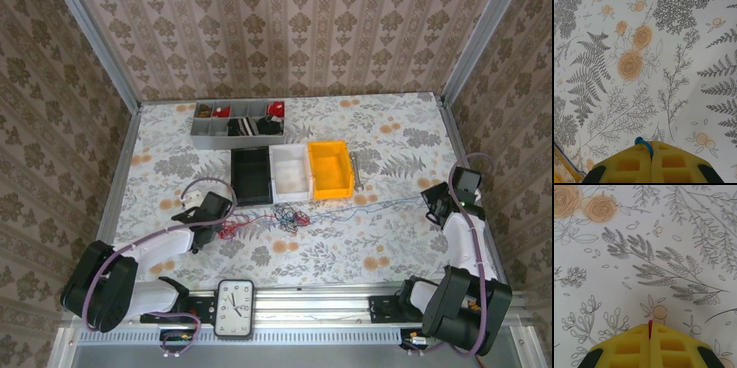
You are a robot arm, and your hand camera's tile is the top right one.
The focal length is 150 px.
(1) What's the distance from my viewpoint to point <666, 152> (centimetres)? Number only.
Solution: 7
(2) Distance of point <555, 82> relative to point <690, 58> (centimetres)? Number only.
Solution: 26
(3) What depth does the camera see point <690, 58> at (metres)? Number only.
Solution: 0.17
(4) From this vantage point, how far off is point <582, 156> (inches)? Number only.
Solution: 10
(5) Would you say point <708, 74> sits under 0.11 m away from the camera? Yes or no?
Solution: No
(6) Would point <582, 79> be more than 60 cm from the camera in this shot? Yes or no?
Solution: No
